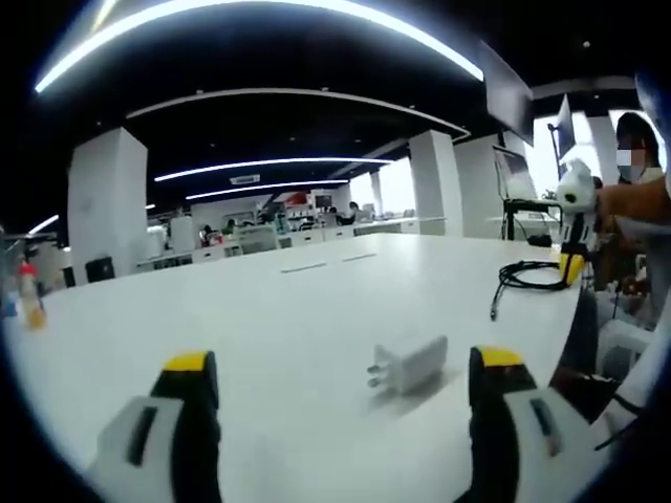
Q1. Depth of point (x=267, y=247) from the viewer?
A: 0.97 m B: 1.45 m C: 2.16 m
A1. C: 2.16 m

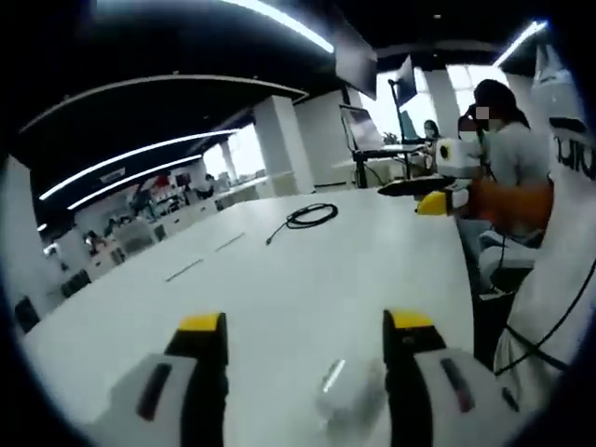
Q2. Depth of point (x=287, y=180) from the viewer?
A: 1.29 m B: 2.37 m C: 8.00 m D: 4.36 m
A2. D: 4.36 m

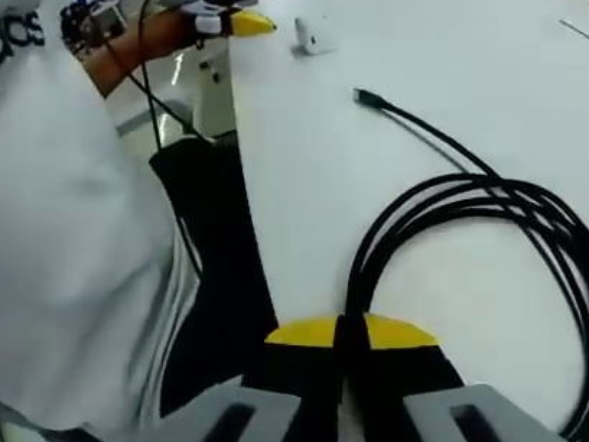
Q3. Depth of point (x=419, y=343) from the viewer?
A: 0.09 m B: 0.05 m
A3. A: 0.09 m

